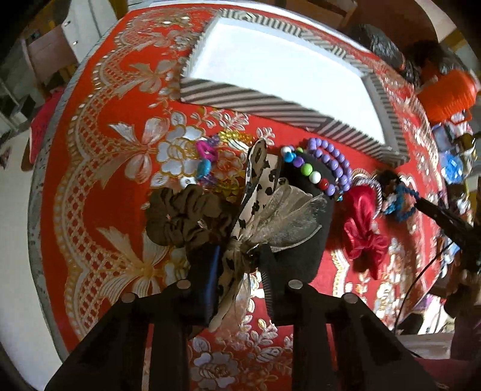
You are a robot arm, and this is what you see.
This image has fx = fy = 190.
Operator: Sweeping your eyes left to right across the picture, which one do you see second, the brown scrunchie or the red bow?
Robot: The red bow.
Operator: If the photo were rotated a quarter turn counterclockwise, would the red bow end up nearer the top or bottom?
Robot: Top.
